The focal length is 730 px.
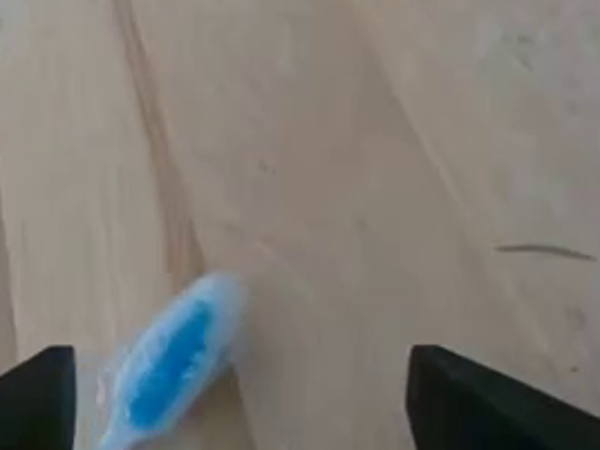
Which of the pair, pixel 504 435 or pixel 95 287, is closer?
pixel 504 435

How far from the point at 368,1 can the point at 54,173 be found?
0.081 m

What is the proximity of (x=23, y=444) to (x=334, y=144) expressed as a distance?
8.8 cm

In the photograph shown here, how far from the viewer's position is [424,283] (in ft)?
0.415

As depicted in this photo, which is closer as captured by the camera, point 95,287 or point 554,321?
point 554,321

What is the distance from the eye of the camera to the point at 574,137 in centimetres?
12.9

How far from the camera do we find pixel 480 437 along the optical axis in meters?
0.090

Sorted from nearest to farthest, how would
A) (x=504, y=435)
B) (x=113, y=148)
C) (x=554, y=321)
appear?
(x=504, y=435) < (x=554, y=321) < (x=113, y=148)

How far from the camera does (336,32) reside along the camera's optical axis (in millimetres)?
156

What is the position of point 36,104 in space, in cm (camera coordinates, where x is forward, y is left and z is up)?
(18.0, 6.8, 3.2)

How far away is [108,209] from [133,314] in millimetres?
27

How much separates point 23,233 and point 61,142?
25 mm

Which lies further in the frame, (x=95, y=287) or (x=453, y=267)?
(x=95, y=287)

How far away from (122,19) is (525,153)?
10.6cm

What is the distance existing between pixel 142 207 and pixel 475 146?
68 mm

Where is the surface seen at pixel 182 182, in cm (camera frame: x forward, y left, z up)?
(15.3, 2.5, 0.9)

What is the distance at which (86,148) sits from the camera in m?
0.168

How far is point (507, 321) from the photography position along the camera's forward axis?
4.72 inches

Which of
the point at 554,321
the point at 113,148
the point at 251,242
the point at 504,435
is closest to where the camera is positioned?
the point at 504,435

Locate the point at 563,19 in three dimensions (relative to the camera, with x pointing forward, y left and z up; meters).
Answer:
(0.139, -0.045, 0.036)

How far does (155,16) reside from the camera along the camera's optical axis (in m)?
0.178

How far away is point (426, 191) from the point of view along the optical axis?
134mm

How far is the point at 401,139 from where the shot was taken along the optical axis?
14.0 centimetres
